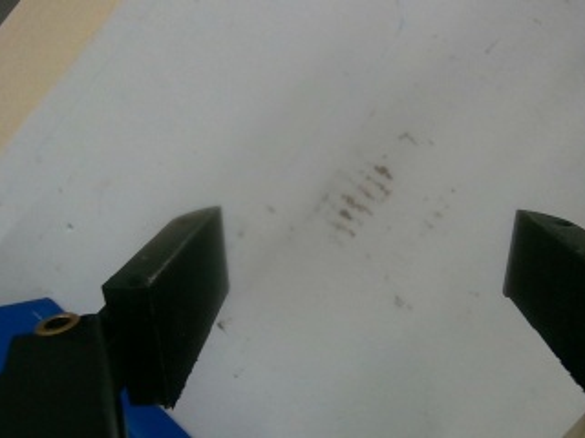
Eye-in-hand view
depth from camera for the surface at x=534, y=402 28.7 cm.
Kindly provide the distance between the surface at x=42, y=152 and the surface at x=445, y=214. 34.2 cm.
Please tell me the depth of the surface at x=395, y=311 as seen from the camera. 30.6 cm.
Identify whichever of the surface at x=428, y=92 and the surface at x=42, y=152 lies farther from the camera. The surface at x=42, y=152.
